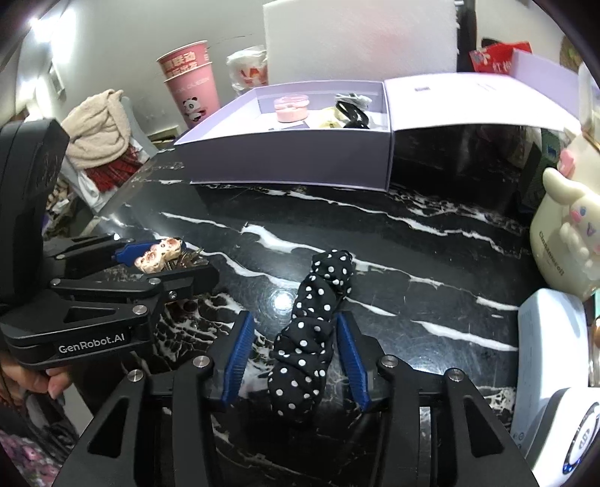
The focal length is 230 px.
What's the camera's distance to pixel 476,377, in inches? 3.5in
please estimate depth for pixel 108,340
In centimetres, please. 6.7cm
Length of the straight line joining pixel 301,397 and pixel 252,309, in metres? 0.069m
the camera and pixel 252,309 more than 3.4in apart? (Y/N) Y
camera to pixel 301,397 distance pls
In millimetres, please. 86mm
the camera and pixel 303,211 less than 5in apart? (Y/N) N
